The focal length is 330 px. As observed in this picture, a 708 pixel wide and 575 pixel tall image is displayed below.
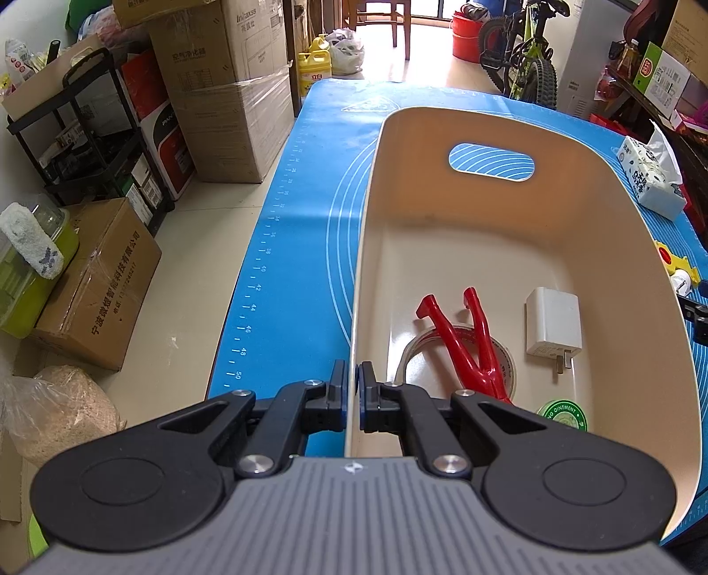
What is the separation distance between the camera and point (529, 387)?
0.732 ft

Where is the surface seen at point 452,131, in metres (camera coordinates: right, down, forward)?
(0.077, -0.127, 0.236)

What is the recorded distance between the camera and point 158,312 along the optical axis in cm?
75.3

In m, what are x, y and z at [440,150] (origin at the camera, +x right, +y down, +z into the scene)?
(0.070, -0.115, 0.250)

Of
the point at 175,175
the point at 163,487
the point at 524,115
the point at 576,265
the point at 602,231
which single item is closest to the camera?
the point at 163,487

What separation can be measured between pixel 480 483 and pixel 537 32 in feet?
3.73

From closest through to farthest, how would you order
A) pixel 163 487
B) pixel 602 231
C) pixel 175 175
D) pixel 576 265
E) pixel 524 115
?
1. pixel 163 487
2. pixel 602 231
3. pixel 576 265
4. pixel 524 115
5. pixel 175 175

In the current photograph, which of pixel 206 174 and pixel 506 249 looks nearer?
pixel 506 249

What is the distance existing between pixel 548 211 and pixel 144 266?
2.968 ft

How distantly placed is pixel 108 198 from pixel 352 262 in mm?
822

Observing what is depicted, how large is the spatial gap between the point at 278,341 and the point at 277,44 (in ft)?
3.38

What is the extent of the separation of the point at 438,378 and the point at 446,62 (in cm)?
210.7

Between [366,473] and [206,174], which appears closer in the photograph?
[366,473]

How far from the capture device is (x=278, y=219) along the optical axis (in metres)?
0.31

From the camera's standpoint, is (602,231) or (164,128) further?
(164,128)

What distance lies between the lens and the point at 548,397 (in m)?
0.22

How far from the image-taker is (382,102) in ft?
1.45

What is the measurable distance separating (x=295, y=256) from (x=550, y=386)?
24.3 centimetres

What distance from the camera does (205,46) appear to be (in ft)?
1.94

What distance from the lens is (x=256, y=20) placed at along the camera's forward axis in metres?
0.65

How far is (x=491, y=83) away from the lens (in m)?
1.52

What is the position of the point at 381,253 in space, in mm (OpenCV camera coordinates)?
(21, -30, 275)

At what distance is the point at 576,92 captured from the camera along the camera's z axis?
105.6 cm
